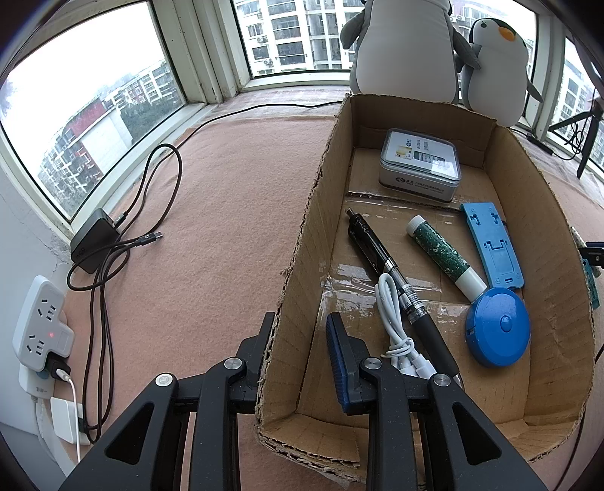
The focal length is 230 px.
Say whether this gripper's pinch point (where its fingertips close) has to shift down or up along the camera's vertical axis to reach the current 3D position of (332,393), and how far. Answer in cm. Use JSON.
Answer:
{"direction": "down", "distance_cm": 3.9}

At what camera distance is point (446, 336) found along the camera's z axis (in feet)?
0.377

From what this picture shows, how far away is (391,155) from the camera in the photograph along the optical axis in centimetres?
16.8

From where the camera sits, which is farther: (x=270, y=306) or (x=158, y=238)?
(x=158, y=238)

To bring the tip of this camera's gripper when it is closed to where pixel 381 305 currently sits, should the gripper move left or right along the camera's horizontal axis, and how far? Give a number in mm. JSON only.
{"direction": "right", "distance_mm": 40}

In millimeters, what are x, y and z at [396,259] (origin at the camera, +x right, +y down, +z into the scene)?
(64, 1, 150)

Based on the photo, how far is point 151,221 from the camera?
8.56 inches

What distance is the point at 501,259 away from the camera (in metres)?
0.127

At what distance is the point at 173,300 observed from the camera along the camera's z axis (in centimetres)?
16.1

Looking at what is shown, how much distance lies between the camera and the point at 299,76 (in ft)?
1.275

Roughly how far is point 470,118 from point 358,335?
0.229 metres

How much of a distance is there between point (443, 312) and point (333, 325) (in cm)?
7.5

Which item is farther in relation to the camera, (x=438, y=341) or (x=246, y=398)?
(x=438, y=341)

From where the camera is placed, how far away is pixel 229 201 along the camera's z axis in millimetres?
210

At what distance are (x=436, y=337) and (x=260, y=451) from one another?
119mm

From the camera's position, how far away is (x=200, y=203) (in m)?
0.218

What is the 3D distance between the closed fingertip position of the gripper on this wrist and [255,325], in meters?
0.035

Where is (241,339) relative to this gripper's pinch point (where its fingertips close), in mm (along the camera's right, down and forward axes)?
(-40, 18, 9)

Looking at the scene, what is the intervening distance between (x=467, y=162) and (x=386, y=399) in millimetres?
250

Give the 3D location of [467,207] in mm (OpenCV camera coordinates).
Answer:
(132, -40, 150)

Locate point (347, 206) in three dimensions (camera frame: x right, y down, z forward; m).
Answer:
(0.035, -0.040, 0.179)

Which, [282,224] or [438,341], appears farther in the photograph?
[282,224]

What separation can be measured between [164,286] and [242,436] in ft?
0.430

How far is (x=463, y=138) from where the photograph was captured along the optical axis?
0.572 ft

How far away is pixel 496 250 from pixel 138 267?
31.3 cm

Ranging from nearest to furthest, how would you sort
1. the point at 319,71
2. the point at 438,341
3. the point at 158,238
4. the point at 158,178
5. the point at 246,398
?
the point at 246,398 → the point at 438,341 → the point at 158,238 → the point at 158,178 → the point at 319,71

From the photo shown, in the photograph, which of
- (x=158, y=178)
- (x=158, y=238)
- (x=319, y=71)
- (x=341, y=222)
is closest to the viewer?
(x=341, y=222)
